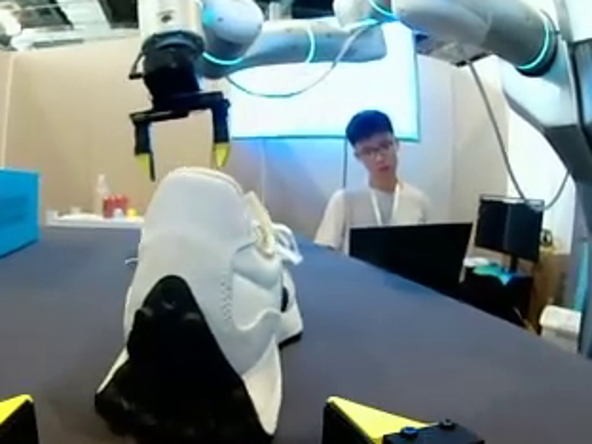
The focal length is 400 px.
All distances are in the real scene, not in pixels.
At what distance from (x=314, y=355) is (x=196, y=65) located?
40.4cm

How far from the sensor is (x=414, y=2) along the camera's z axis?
47.9cm

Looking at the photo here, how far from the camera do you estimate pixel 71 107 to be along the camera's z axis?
7.051 ft

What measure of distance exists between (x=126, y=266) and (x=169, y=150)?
75.99 inches

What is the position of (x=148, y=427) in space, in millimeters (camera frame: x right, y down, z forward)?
(-62, 94, 156)

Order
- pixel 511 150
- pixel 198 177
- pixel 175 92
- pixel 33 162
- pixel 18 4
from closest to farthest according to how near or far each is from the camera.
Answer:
pixel 198 177 → pixel 175 92 → pixel 33 162 → pixel 511 150 → pixel 18 4

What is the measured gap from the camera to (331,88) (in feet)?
6.503

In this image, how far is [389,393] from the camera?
9.33 inches

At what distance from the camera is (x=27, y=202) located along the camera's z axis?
604 millimetres

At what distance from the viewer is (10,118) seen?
2089mm

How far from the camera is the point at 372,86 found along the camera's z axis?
73.93 inches

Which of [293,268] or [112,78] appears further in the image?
[112,78]

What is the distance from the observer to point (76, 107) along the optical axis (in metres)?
2.158

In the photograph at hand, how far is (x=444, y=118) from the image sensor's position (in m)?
2.505

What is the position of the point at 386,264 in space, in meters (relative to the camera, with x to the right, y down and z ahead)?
(0.239, 0.106, 1.031)

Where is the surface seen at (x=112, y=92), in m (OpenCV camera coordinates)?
(-1.080, -0.828, 2.198)

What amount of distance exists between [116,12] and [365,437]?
6.147 m

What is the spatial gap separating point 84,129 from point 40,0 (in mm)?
3948

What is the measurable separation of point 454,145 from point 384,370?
2588mm

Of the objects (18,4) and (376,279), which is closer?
(376,279)

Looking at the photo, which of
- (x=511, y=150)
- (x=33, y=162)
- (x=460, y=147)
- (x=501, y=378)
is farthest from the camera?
(x=511, y=150)

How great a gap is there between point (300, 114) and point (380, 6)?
1.389 m

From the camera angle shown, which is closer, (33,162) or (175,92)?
(175,92)
